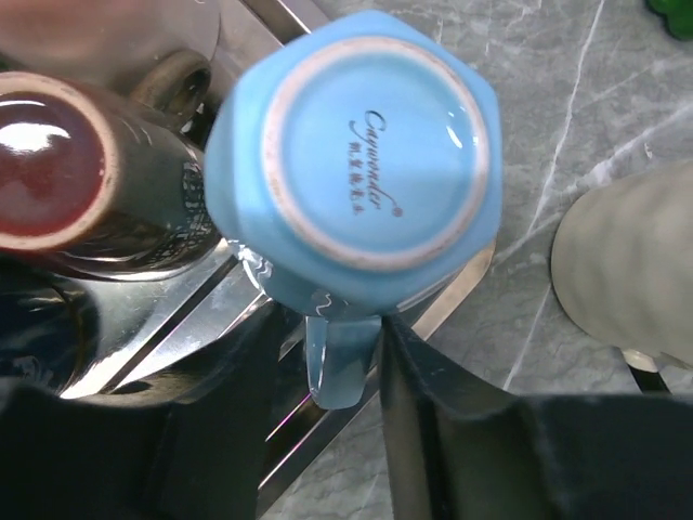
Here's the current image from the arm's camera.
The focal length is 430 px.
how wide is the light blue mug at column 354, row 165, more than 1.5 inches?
Yes.
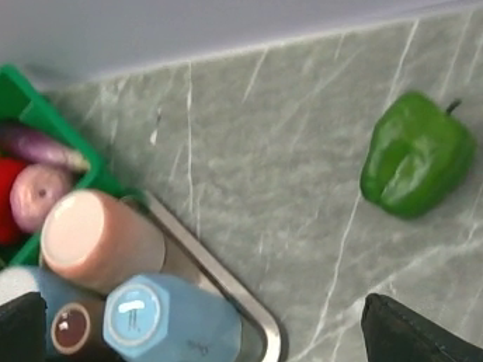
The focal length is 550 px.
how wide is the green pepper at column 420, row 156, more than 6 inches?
No.
